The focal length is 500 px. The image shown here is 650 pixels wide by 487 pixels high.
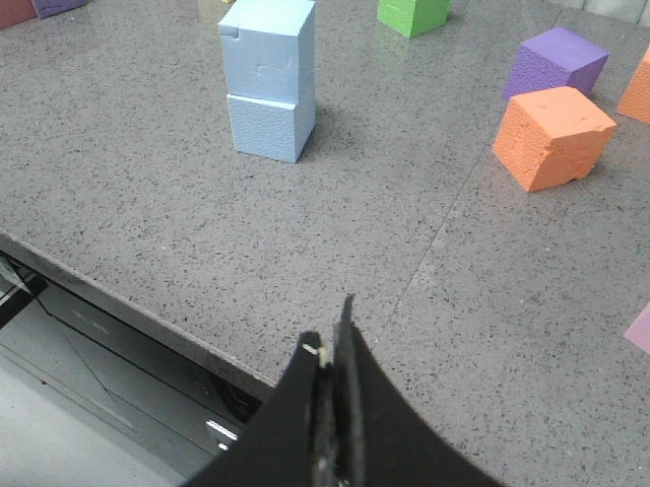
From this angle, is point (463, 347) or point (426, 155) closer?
point (463, 347)

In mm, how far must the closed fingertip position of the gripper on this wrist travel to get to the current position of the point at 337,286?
251

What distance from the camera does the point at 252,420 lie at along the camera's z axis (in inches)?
3.01

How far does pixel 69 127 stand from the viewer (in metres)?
0.479

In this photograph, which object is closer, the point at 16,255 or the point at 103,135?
the point at 16,255

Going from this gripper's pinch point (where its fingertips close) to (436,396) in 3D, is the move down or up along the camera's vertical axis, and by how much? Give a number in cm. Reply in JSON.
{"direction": "down", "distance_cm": 7.1}

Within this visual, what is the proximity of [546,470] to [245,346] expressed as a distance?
19.5cm

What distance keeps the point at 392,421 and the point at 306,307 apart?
280mm

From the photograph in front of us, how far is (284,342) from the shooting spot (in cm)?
33.6

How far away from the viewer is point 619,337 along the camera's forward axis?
345mm

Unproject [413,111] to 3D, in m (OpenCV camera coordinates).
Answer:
(0.093, -0.122, 0.508)

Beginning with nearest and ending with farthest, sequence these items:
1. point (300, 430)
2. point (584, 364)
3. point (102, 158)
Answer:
point (300, 430)
point (584, 364)
point (102, 158)

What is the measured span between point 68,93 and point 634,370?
21.54 inches

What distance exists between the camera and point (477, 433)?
30.1 cm

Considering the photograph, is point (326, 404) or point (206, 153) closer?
point (326, 404)

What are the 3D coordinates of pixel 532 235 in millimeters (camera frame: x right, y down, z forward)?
(169, 3, 403)

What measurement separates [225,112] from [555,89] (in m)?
0.303

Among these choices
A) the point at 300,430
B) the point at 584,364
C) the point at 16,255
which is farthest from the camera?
the point at 16,255

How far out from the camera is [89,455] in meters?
1.041

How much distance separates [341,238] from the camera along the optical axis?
1.300 feet

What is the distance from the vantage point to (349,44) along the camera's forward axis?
0.591 meters

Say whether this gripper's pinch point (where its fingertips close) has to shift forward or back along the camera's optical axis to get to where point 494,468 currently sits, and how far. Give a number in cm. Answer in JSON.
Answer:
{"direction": "forward", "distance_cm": 17.2}

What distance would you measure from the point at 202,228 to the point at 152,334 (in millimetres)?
89

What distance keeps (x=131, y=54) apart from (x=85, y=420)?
33.54 inches

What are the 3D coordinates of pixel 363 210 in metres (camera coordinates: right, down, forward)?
(0.034, -0.018, 0.417)

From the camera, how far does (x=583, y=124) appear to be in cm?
40.3

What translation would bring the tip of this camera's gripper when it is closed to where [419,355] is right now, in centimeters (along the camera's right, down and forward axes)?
(6.2, 5.0, 21.6)
